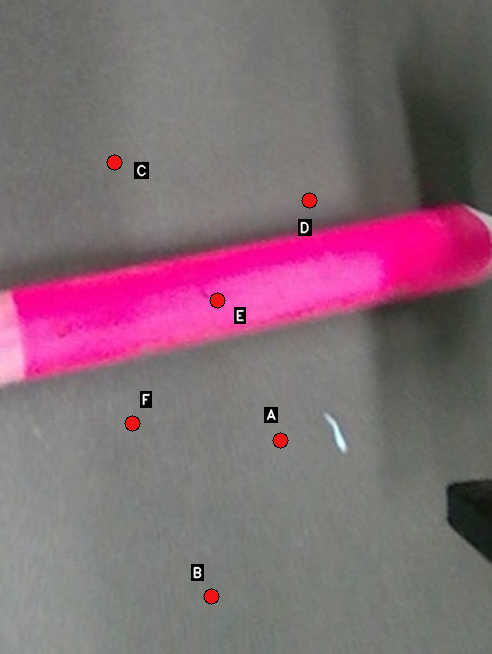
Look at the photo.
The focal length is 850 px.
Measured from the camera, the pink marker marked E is 15 centimetres away.
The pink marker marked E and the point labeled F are 3 centimetres apart.
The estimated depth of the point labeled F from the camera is 17 centimetres.
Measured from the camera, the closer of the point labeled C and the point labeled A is the point labeled C.
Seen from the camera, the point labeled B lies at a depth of 18 centimetres.
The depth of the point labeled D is 17 centimetres.
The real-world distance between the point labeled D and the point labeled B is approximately 8 centimetres.
